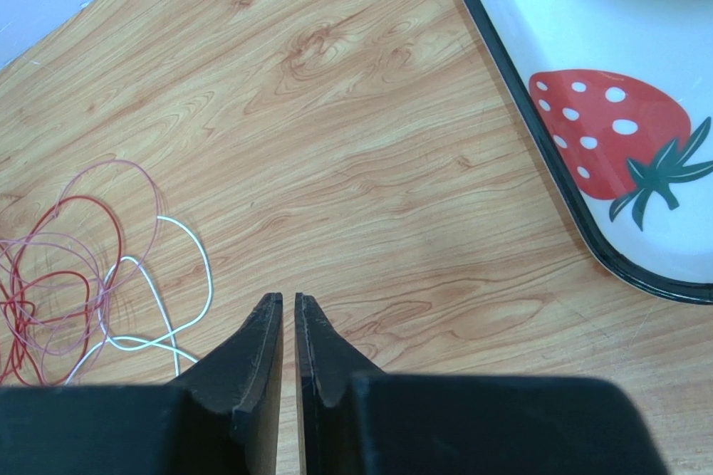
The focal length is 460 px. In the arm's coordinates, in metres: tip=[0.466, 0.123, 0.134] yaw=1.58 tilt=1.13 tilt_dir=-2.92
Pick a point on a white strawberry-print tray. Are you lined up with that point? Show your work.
White strawberry-print tray: pixel (625, 72)
Spot straight below the gripper: (378, 323)
Offset right in the picture ≈ 0.125 m
Offset up in the picture ≈ 0.113 m
Picture right, in the arm's axes = (cos(yaw), sin(yaw)) = (cos(1.58), sin(1.58)) = (-0.009, 1.000)
Picture up, in the arm's axes = (-sin(yaw), cos(yaw)) = (-1.000, -0.009)
Move = offset right × picture right + offset up × picture up = 0.125 × (-0.009, 1.000) + 0.113 × (-1.000, -0.009) = (-0.114, 0.124) m
Target = tip + move = (0.466, 0.123) + (-0.114, 0.124) = (0.352, 0.247) m
Length of the move = √((-0.114)² + 0.124²) = 0.168 m
Lined up (within 0.02 m)? 0.168 ≥ 0.02, so no
